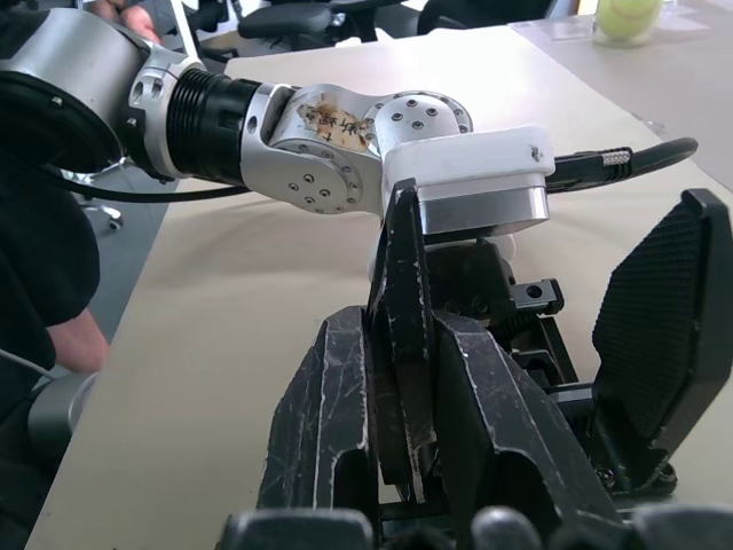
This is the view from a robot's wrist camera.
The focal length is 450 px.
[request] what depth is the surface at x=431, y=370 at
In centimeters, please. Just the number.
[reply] 8.0
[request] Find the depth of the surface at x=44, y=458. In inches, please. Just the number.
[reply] 13.1
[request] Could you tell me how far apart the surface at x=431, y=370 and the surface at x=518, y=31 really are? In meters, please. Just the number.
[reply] 0.632
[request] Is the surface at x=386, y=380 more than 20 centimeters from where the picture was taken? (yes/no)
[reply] no
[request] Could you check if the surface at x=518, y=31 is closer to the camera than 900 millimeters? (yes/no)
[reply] yes
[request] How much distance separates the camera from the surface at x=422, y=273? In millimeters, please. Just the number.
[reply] 80
